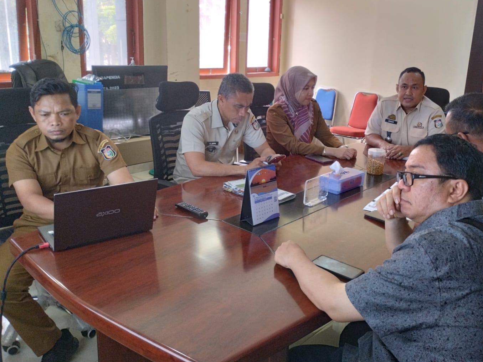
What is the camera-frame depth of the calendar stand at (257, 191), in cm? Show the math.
Opposite edges: (256, 167), (260, 223)
Actual span across the line of sight ≈ 21.5 cm
Apparent span = sqrt((260 - 256)^2 + (223 - 167)^2) = 56 px
Focal length ≈ 450 px
Depth = focal length * actual span / apparent span = 450 * 21.5 / 56 = 172.8 cm
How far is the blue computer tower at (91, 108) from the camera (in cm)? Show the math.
Opposite edges: (99, 81), (101, 131)
Actual span across the line of sight ≈ 37.3 cm
Apparent span = sqrt((101 - 99)^2 + (131 - 81)^2) = 50 px
Depth = focal length * actual span / apparent span = 450 * 37.3 / 50 = 335.7 cm
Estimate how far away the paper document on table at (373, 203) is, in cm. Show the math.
Opposite edges: (363, 209), (397, 183)
Actual span across the line of sight ≈ 19.4 cm
Apparent span = sqrt((397 - 363)^2 + (209 - 183)^2) = 43 px
Depth = focal length * actual span / apparent span = 450 * 19.4 / 43 = 203.0 cm
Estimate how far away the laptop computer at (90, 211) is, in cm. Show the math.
Opposite edges: (38, 228), (155, 210)
Actual span across the line of sight ≈ 37.7 cm
Apparent span = sqrt((155 - 38)^2 + (228 - 210)^2) = 118 px
Depth = focal length * actual span / apparent span = 450 * 37.7 / 118 = 143.8 cm
